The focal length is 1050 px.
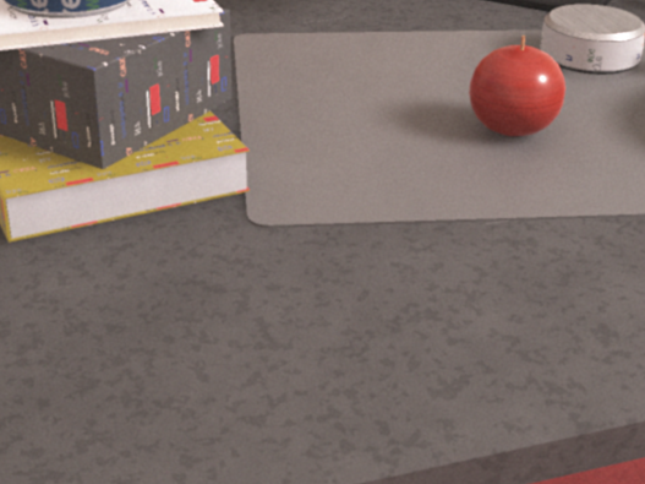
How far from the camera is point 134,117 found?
64.9 centimetres

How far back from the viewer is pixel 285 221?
25.60 inches

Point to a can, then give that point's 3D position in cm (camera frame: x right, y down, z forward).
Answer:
[592, 38], at (22.1, -16.6, 85.5)

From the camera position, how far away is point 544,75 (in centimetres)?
72.7

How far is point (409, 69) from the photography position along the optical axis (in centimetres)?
87.4

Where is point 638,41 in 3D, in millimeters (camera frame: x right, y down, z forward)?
(261, -166, 866)

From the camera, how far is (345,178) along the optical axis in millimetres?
702

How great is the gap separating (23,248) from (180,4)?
188mm

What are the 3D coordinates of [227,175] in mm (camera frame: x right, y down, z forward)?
(-61, -42, 672)

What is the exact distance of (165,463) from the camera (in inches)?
18.35

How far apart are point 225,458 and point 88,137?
0.249 meters

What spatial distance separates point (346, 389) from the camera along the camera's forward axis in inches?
20.22

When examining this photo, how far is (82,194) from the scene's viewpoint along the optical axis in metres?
0.631

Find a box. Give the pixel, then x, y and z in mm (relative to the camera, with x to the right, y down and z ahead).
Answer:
(81, 88), at (-142, -90, 618)
